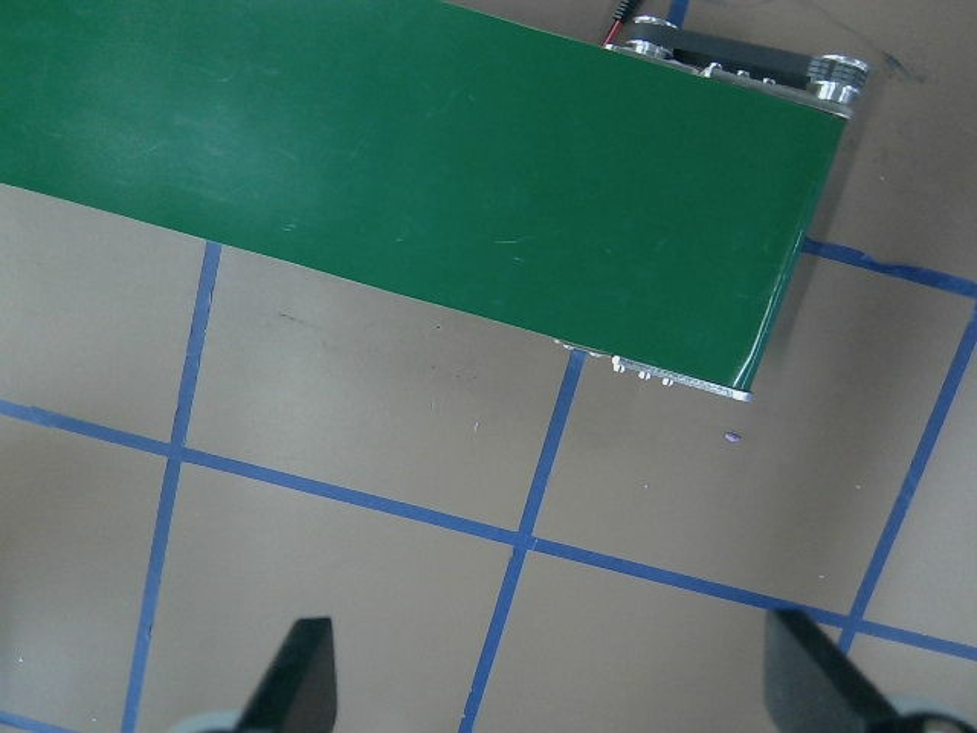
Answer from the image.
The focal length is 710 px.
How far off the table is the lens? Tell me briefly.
The camera is at 17.9 inches.
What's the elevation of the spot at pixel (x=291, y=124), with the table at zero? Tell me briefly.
It's 2.8 inches up.
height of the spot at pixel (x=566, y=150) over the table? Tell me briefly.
Its height is 2.8 inches.
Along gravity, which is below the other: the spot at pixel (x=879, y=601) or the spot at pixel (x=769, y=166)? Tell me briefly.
It's the spot at pixel (x=879, y=601).
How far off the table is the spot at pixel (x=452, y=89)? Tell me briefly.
Its height is 2.7 inches.
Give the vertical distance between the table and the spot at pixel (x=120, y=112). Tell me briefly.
Its height is 2.8 inches.
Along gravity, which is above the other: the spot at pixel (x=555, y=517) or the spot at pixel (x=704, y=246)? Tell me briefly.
The spot at pixel (x=704, y=246) is higher.
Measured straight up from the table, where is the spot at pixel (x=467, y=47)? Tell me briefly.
Its height is 2.7 inches.
